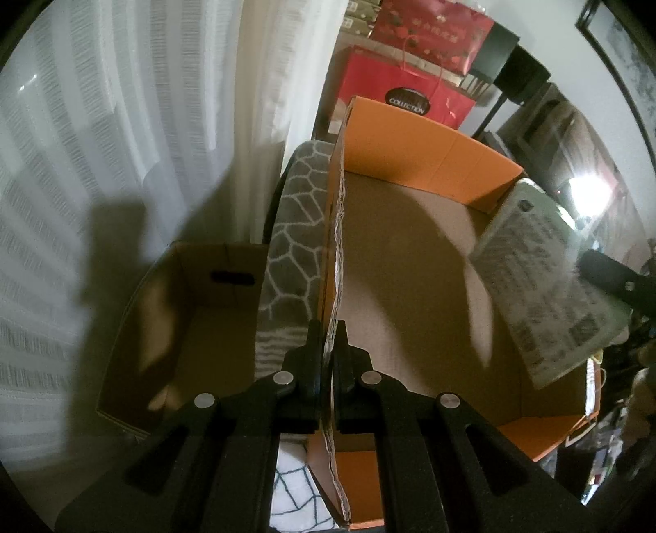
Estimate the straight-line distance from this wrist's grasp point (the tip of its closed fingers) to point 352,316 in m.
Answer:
0.07

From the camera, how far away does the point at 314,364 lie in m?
0.09

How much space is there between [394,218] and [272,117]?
17.4 cm

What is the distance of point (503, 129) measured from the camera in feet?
2.77

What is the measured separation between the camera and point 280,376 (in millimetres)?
77

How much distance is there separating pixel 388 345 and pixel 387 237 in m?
0.10

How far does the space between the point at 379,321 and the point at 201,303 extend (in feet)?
1.22

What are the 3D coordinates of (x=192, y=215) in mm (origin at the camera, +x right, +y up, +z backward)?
(-202, 74, -339)

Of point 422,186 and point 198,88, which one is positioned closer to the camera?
point 198,88

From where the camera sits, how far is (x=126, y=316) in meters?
0.24

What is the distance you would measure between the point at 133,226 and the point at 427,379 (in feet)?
1.15

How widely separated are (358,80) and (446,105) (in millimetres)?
220

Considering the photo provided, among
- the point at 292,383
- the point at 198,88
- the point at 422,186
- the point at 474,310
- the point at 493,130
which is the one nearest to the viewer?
the point at 292,383

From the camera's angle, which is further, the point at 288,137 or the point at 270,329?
the point at 288,137

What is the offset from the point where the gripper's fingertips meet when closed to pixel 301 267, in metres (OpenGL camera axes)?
(-0.020, 0.033, -0.077)

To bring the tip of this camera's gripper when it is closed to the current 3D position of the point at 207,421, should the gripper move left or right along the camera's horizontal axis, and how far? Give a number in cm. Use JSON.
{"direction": "left", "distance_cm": 3.3}

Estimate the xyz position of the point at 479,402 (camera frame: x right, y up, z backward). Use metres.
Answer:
(0.143, -0.128, -0.178)

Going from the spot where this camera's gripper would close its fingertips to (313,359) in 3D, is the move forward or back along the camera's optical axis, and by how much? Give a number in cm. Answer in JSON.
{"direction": "back", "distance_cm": 4.2}

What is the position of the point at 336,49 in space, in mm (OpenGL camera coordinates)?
(24, 508, -436)

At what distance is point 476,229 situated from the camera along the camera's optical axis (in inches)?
11.02

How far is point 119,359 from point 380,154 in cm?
39.3

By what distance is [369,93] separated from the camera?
0.47 metres

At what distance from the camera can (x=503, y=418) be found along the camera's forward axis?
0.17 meters

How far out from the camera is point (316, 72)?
0.32 meters

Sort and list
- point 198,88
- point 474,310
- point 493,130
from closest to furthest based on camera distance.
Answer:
point 198,88, point 474,310, point 493,130

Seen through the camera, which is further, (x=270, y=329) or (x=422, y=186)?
(x=422, y=186)

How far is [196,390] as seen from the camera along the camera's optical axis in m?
0.36
